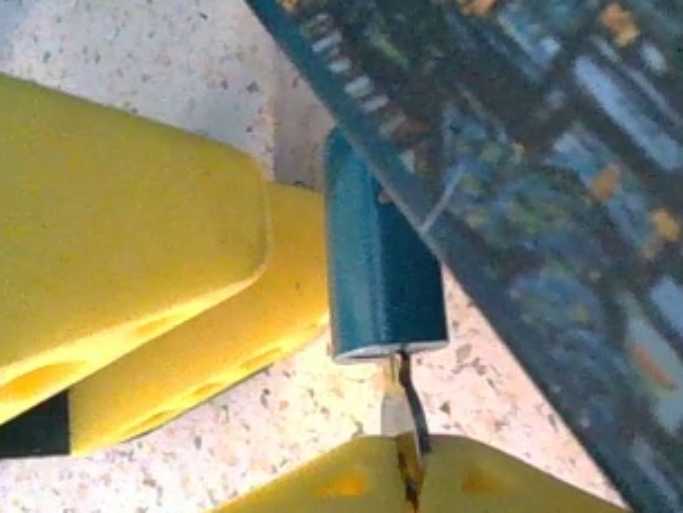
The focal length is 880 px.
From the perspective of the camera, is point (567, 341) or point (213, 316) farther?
point (213, 316)

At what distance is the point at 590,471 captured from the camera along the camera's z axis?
0.130 metres

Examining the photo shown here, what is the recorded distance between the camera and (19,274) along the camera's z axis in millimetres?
86

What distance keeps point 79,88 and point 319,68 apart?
0.571ft

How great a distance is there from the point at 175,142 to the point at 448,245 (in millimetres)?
49

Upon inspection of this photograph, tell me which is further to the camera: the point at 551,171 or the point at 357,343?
the point at 357,343

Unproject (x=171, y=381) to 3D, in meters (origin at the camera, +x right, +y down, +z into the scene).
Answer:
(-0.028, 0.020, 0.151)

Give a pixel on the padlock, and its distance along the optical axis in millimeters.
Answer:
(381, 263), 95 millimeters

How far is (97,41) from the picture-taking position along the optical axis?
218mm

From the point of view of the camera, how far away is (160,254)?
94mm

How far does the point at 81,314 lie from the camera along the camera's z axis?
0.089m

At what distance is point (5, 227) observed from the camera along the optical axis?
0.282 feet

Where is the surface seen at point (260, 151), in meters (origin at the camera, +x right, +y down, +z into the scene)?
(-0.016, -0.022, 0.179)

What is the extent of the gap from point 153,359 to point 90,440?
1.8 centimetres

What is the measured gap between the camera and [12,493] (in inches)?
9.48

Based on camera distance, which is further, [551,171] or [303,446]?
[303,446]

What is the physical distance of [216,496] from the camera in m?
0.186

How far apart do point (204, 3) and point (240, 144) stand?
34 mm

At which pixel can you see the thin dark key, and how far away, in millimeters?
(404, 415), 95 millimeters
